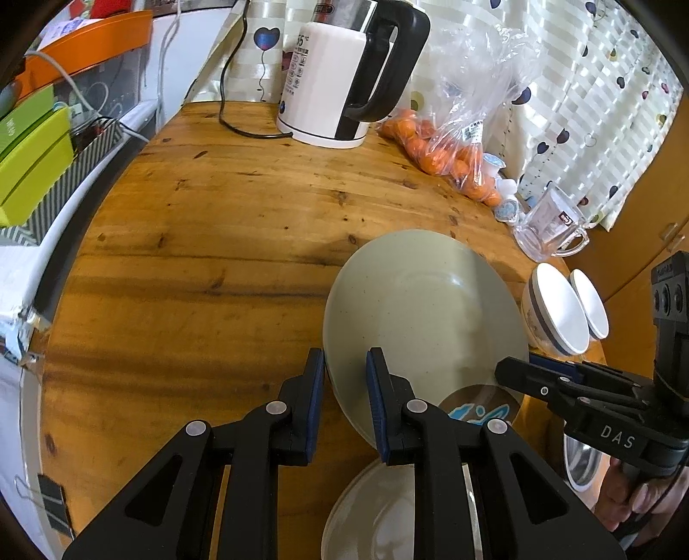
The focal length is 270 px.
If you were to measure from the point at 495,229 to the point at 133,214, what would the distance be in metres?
0.474

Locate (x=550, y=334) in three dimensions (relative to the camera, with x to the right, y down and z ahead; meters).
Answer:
(0.198, 0.044, 0.191)

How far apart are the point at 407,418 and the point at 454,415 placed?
3.26 inches

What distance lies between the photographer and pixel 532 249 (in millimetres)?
344

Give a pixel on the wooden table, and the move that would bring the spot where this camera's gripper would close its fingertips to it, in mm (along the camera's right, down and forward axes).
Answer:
(207, 241), offset (-114, -74, 69)

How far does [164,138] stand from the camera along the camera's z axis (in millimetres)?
265

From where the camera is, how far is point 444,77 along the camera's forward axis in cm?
29.1

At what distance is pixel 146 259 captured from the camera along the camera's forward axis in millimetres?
173

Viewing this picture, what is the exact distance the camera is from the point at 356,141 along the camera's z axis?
1.153 feet

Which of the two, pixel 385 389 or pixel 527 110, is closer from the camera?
pixel 385 389

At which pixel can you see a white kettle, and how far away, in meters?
(340, 82), 0.256 meters

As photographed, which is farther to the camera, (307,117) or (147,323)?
(307,117)

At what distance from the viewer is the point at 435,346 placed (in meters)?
0.153

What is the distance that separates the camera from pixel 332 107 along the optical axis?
287 mm

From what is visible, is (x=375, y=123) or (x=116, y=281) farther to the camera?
(x=375, y=123)

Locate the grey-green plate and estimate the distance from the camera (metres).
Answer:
[424, 310], 0.161 metres

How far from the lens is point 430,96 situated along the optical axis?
0.356 m

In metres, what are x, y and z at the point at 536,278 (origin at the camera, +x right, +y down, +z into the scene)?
(0.195, -0.010, 0.214)

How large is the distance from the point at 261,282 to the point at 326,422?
0.367 ft

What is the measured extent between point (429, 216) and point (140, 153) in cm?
39.2
